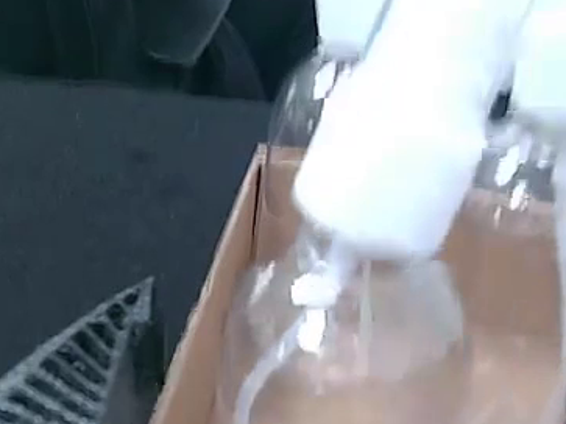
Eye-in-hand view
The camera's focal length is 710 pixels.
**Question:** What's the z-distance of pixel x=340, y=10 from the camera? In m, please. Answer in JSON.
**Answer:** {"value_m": 0.165}

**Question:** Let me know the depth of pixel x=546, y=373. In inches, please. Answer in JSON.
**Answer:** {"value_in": 9.2}

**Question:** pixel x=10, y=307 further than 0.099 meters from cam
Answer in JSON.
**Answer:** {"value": true}

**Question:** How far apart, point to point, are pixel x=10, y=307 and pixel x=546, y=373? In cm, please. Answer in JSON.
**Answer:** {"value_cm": 17.1}

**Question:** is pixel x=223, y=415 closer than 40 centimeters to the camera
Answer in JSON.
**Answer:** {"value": true}

